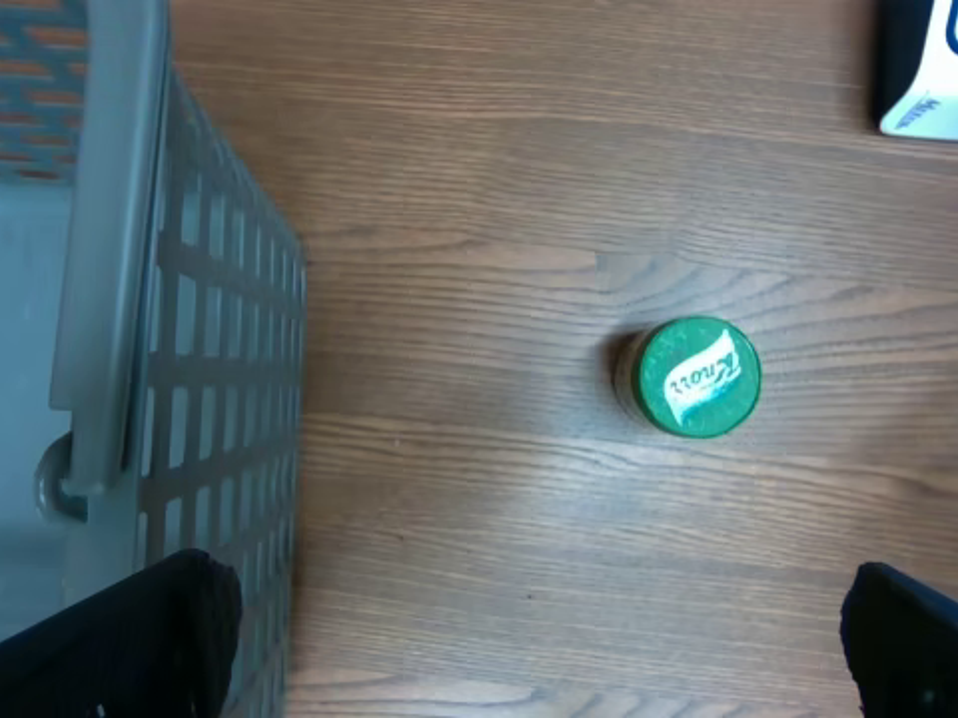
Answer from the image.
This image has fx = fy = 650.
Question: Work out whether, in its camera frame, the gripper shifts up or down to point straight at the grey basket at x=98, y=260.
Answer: Up

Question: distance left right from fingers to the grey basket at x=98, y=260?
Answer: 99 mm to the left

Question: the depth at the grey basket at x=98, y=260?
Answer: 147 mm

